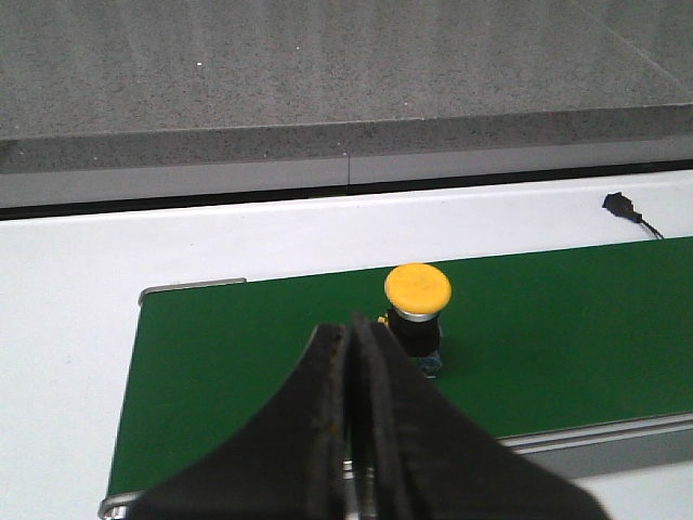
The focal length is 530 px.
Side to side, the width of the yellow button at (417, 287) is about 4 centimetres.
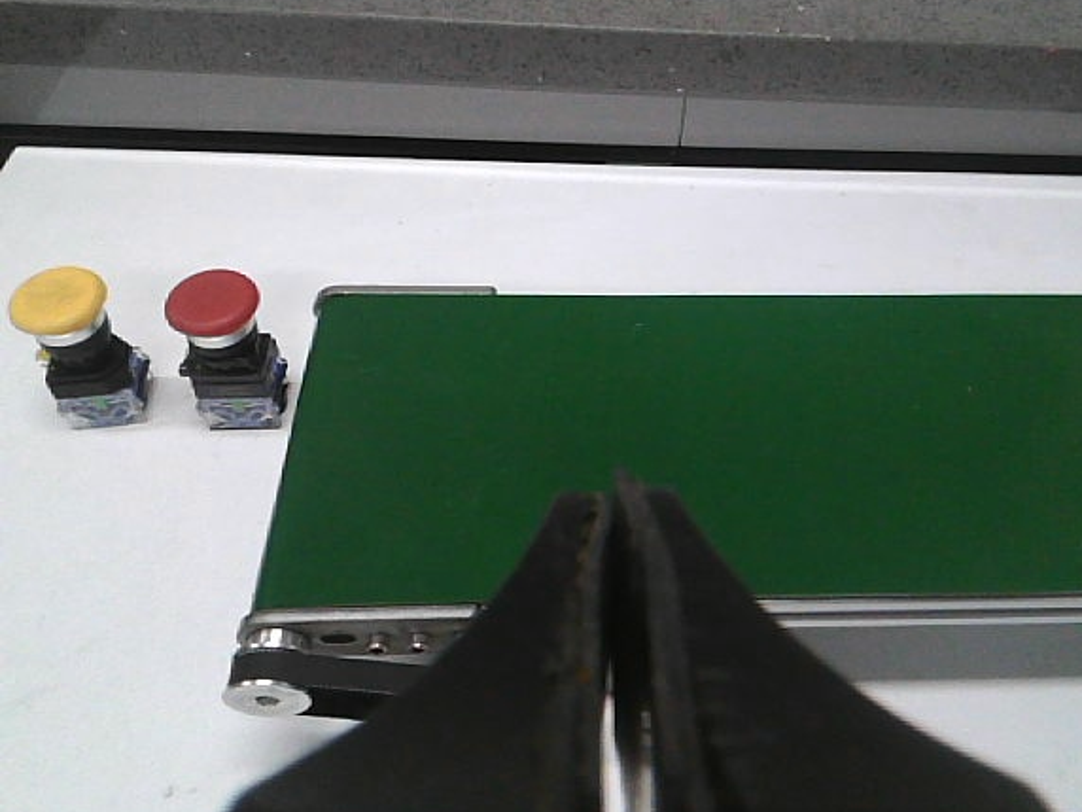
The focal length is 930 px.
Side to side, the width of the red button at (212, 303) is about 4 centimetres.
